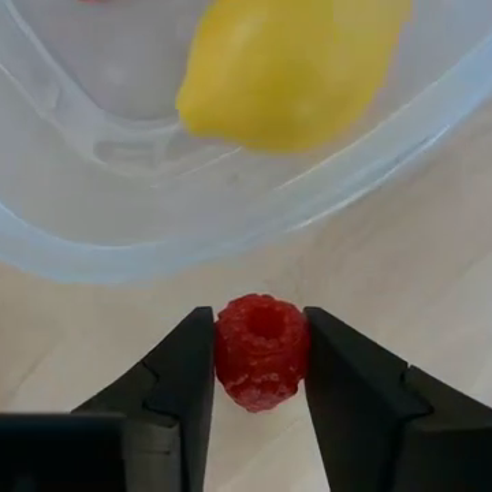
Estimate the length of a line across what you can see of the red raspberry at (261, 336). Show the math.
Physical span ≈ 2.5 cm
Edge pixels: (261, 294), (261, 410)
Span in pixels = 410 - 294 = 116 px
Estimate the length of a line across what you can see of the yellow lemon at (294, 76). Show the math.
Physical span ≈ 5.4 cm
Edge pixels: (185, 76), (384, 76)
Span in pixels = 384 - 185 = 199 px
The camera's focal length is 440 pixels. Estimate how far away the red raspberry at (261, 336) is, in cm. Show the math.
Distance from the camera = focal length × physical span / span in pixels = 440 × 2.5 / 116 = 9.5 cm
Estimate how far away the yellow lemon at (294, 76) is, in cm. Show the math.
Distance from the camera = focal length × physical span / span in pixels = 440 × 5.4 / 199 = 11.9 cm
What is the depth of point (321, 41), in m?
0.107
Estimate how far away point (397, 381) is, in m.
0.068
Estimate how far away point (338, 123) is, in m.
0.121
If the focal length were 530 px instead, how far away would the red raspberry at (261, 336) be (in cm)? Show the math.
Distance from the camera = focal length × physical span / span in pixels = 530 × 2.5 / 116 = 11.4 cm
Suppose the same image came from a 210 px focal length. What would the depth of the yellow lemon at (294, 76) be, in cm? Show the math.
Distance from the camera = focal length × physical span / span in pixels = 210 × 5.4 / 199 = 5.7 cm
